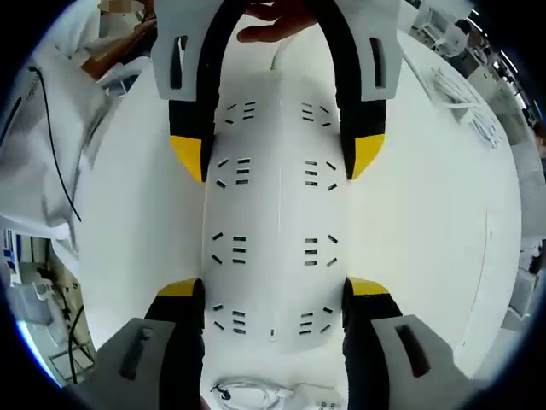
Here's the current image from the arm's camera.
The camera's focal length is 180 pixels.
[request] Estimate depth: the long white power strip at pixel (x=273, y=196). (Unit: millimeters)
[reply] Close to 100 millimeters.
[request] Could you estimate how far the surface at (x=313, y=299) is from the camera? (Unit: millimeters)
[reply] Approximately 95 millimeters.
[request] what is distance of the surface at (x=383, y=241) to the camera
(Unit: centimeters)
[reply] 12 centimeters from the camera.
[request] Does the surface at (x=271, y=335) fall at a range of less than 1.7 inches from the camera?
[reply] No
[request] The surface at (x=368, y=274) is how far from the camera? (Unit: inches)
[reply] Roughly 5 inches.
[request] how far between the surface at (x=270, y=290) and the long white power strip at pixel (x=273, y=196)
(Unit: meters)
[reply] I'd say 0.05 meters.
